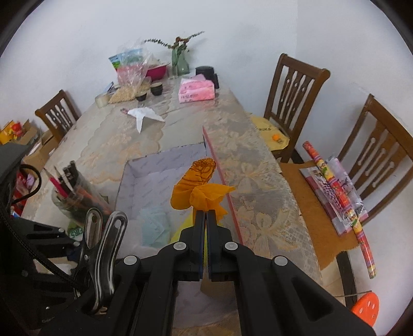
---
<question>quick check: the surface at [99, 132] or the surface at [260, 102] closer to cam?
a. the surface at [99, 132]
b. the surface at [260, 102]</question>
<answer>a. the surface at [99, 132]</answer>
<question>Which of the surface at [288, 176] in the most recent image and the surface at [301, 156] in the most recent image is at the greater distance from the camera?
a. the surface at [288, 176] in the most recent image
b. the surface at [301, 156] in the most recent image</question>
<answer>b. the surface at [301, 156] in the most recent image</answer>
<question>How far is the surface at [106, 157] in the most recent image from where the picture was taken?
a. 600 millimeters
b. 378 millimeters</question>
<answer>b. 378 millimeters</answer>
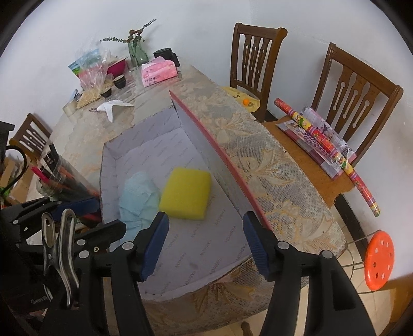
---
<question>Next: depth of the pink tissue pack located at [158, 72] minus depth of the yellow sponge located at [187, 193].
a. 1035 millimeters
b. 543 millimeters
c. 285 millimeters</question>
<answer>c. 285 millimeters</answer>
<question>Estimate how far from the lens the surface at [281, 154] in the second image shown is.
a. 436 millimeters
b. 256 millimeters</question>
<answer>b. 256 millimeters</answer>
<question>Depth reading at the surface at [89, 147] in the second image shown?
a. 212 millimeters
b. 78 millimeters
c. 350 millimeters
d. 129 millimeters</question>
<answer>c. 350 millimeters</answer>
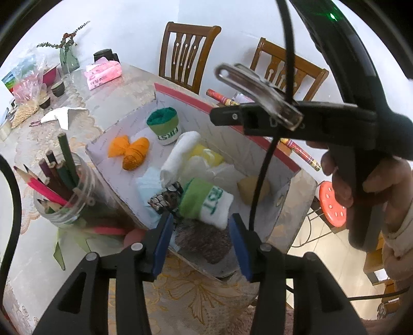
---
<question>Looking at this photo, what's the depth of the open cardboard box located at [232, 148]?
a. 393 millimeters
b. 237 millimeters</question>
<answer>b. 237 millimeters</answer>
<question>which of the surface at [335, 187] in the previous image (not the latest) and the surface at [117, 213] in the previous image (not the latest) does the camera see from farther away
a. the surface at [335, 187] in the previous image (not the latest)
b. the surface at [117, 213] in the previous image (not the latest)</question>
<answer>a. the surface at [335, 187] in the previous image (not the latest)</answer>
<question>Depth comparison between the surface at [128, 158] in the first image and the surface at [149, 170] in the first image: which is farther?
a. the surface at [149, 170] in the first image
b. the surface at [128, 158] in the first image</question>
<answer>b. the surface at [128, 158] in the first image</answer>
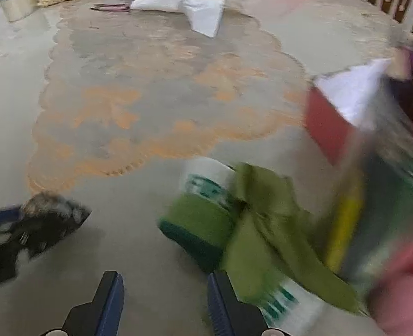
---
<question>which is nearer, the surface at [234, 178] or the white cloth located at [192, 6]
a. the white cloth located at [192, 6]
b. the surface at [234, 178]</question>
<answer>b. the surface at [234, 178]</answer>
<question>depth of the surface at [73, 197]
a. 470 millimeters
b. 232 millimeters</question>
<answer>b. 232 millimeters</answer>
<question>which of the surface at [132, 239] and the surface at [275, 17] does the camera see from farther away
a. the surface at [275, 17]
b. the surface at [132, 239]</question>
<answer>a. the surface at [275, 17]</answer>
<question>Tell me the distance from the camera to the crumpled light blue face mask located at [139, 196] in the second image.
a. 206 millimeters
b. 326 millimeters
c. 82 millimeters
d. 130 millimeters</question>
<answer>a. 206 millimeters</answer>
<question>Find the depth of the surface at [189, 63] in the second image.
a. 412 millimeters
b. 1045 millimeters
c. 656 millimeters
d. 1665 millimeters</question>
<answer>b. 1045 millimeters</answer>
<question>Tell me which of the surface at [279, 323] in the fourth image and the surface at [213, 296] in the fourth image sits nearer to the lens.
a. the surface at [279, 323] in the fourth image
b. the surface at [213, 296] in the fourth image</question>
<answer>b. the surface at [213, 296] in the fourth image</answer>
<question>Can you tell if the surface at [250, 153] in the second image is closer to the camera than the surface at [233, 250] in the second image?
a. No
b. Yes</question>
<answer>a. No</answer>
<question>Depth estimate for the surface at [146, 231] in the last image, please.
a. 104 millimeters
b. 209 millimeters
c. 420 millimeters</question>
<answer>b. 209 millimeters</answer>
